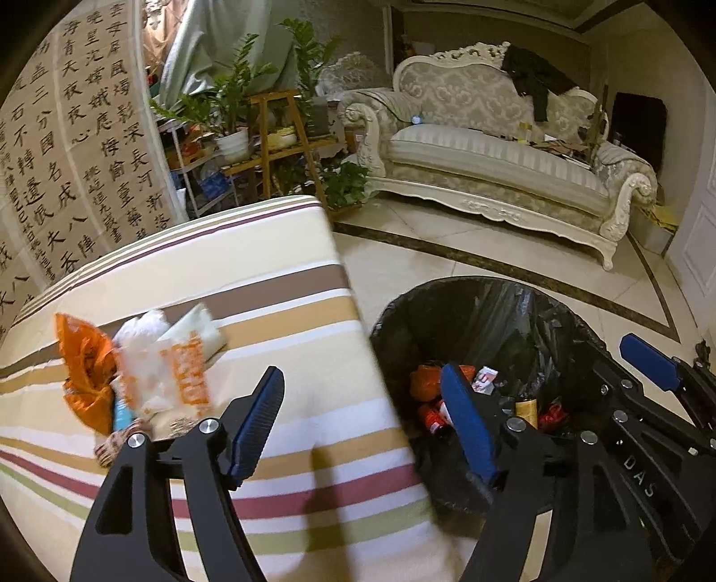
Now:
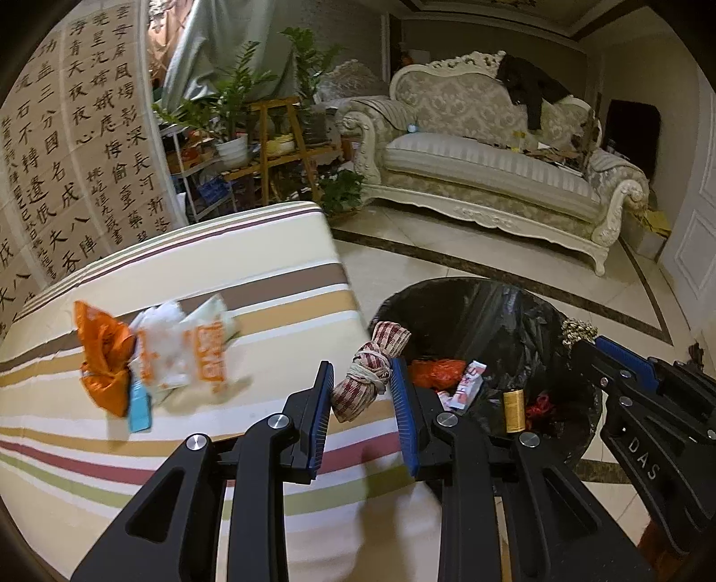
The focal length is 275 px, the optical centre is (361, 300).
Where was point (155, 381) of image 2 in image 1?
[137, 405]
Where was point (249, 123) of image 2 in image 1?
[250, 116]
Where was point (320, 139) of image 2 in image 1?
[322, 131]
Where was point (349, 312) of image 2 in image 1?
[349, 323]
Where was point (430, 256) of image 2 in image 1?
[436, 249]
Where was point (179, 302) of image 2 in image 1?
[163, 311]
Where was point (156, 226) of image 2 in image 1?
[155, 223]
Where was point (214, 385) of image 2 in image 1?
[198, 408]
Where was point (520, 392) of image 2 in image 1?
[534, 402]
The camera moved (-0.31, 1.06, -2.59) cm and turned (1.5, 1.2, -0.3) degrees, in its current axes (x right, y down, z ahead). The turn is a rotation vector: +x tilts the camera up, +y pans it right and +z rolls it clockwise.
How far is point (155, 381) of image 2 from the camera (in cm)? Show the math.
Same point in image 1: (137, 405)
Lens distortion: too large to triangulate
Depth ~ 14.3 cm
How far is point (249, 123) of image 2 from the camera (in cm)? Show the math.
Same point in image 1: (250, 116)
Lens distortion: too large to triangulate
Depth ~ 103.6 cm
